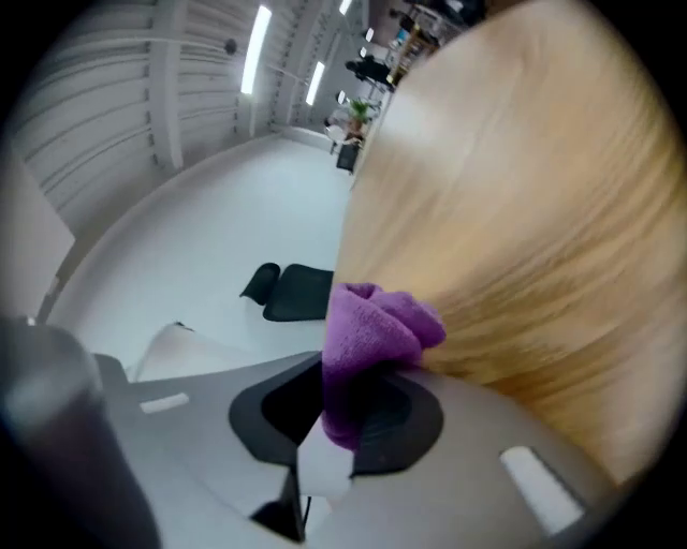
**Question:** So how far is the spot at (338, 395) from the spot at (354, 343) (centimeters)? A rough figure will do. Number only.
**Answer:** 4

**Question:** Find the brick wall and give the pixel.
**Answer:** brick wall not found

